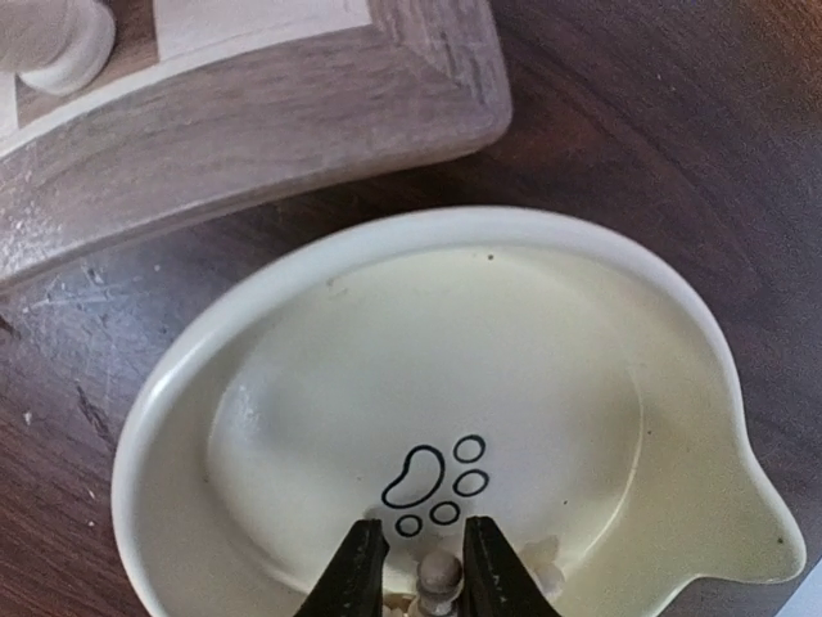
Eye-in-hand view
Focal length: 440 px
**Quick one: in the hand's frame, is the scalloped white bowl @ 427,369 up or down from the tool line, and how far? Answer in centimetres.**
4.1cm up

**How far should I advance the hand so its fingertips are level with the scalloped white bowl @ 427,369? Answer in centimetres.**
1.0cm

